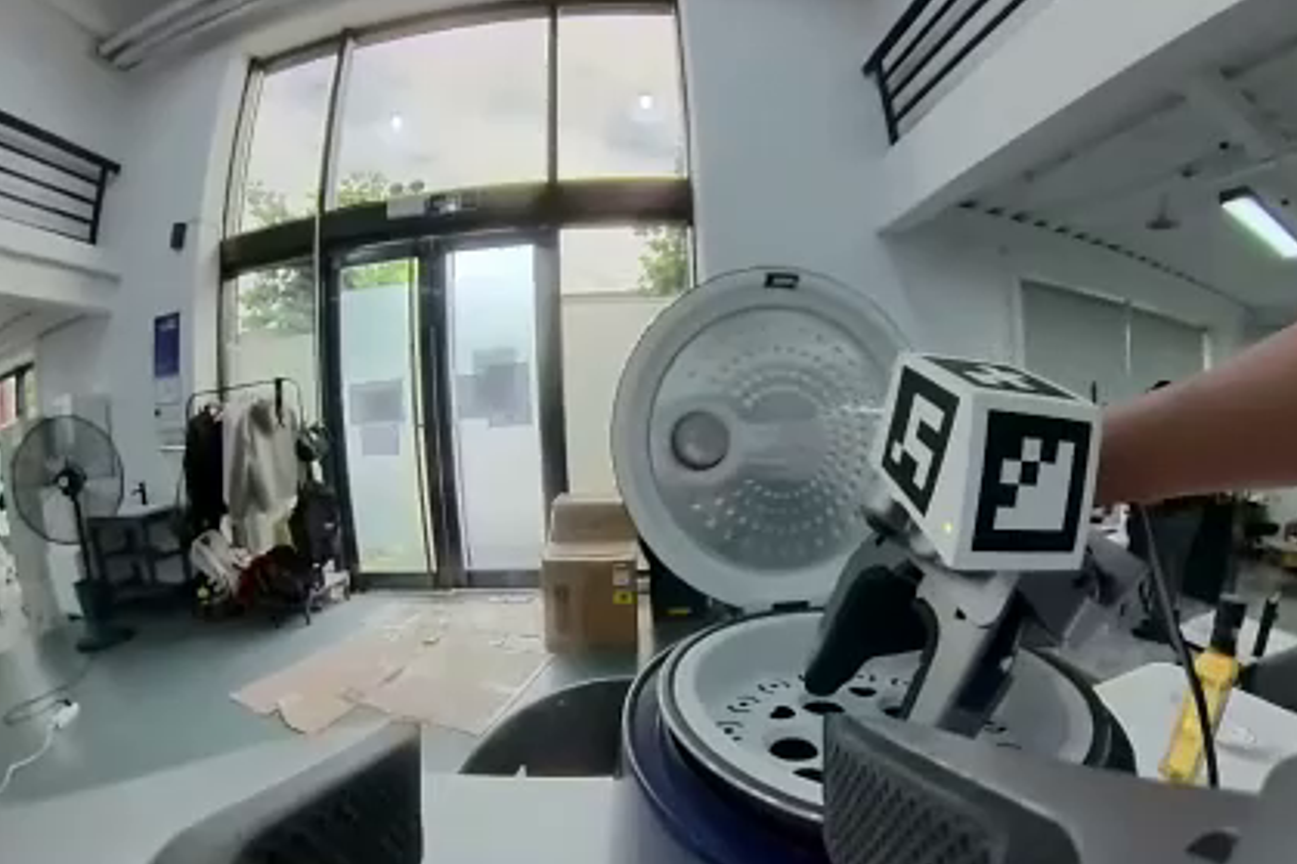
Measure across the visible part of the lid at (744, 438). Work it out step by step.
Real span: about 27.4 cm
Edge pixels: (710, 596), (781, 269)
Span in the image = sqrt((781 - 710)^2 + (596 - 269)^2) = 335 px
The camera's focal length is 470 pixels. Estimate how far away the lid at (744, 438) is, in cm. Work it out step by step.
Depth = focal length * real span / span in the image = 470 * 27.4 / 335 = 38.4 cm
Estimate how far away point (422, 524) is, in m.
3.653
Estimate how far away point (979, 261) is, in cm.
324.3
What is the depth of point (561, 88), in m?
3.250
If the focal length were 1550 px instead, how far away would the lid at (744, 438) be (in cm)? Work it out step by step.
Depth = focal length * real span / span in the image = 1550 * 27.4 / 335 = 126.8 cm
